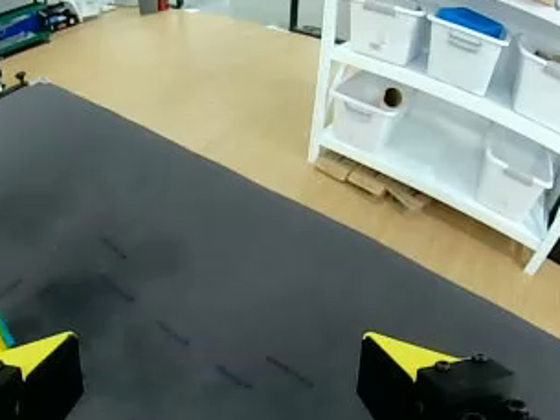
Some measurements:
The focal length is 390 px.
How much distance separates the camera from pixel (349, 50), in centimeters? Round it.
136 cm

How much distance separates the camera from pixel (551, 206), in centimeters? Round it.
141 cm

How much distance separates the camera from pixel (537, 165), in centimeters? Round it.
125 cm

How much distance separates the camera from pixel (125, 132), in centimeters? Round it.
55 cm

